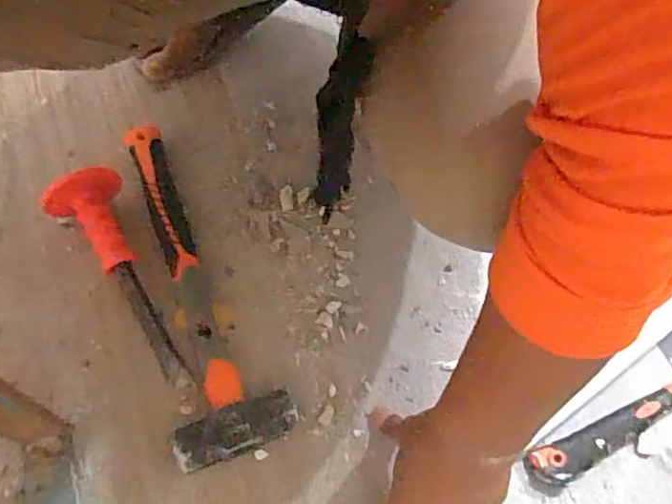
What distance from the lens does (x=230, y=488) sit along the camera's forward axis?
518mm

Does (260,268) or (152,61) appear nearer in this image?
(260,268)

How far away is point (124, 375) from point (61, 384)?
0.057 metres

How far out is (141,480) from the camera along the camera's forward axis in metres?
0.516

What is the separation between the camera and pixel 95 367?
0.564 metres

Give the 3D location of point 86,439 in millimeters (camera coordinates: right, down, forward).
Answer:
(-220, 166, 535)

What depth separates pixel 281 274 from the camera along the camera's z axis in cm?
61.3

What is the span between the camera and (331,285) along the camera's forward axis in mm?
607

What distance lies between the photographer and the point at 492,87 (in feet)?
1.160

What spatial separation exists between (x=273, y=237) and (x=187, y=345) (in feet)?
0.466

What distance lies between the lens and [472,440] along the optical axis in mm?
402

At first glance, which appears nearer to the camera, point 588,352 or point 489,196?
point 588,352

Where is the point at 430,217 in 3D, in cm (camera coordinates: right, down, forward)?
(6.1, -2.2, 39.0)

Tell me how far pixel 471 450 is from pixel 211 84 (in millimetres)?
516

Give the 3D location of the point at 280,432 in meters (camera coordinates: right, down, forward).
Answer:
(-0.048, 0.154, 0.515)

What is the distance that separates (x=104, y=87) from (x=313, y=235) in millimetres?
311

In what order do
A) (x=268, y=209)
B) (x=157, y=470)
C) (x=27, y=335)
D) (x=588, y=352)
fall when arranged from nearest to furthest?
(x=588, y=352) < (x=157, y=470) < (x=27, y=335) < (x=268, y=209)

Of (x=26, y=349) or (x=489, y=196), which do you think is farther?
(x=26, y=349)

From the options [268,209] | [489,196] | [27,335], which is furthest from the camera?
[268,209]

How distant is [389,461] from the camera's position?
54.0cm

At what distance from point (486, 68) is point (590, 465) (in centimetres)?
36.8

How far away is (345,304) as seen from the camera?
59.7cm

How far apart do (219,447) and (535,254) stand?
1.074 feet
